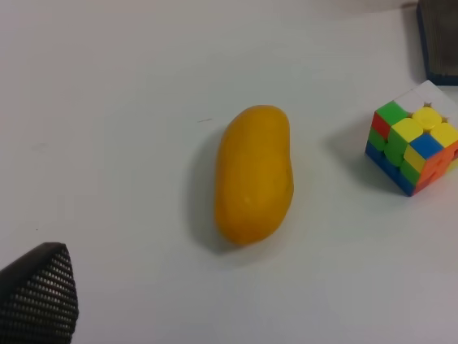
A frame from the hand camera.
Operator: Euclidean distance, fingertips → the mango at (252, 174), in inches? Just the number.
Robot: 6.5
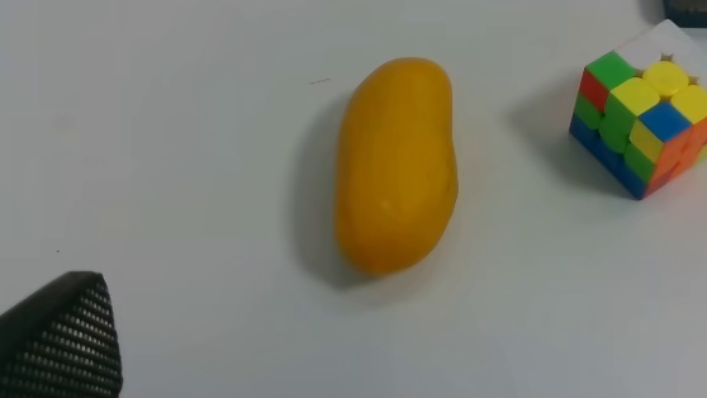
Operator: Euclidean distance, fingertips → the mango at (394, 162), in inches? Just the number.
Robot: 7.5
